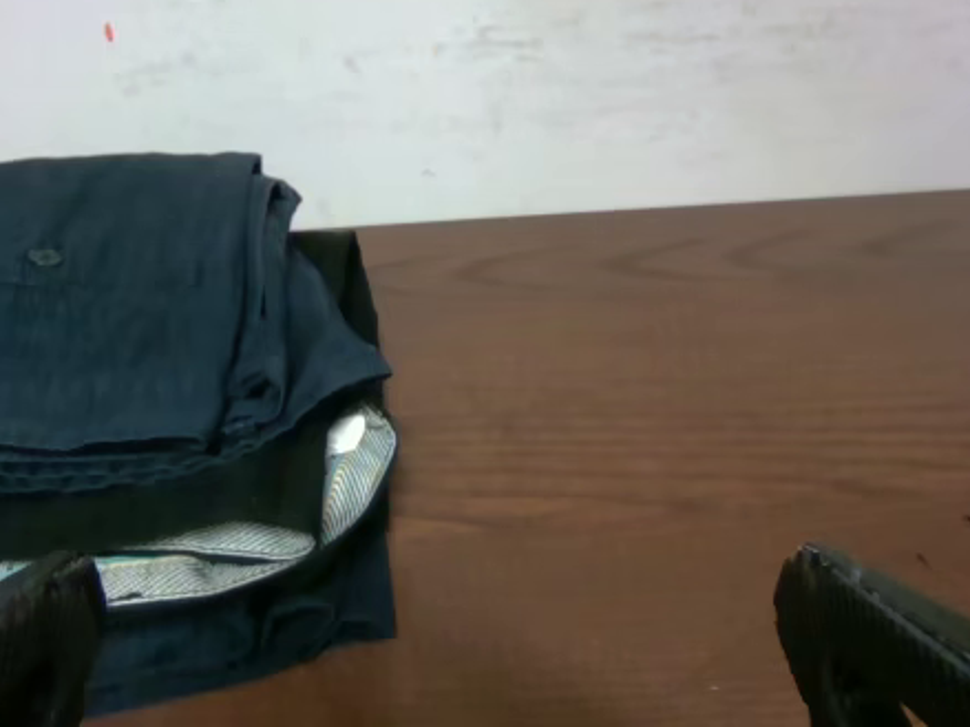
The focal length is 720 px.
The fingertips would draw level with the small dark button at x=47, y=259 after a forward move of 230 millimeters.
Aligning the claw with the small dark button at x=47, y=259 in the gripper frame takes 177 millimeters left and 40 millimeters down.
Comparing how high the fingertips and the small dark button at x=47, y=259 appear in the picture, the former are lower.
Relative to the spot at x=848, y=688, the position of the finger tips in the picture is higher.
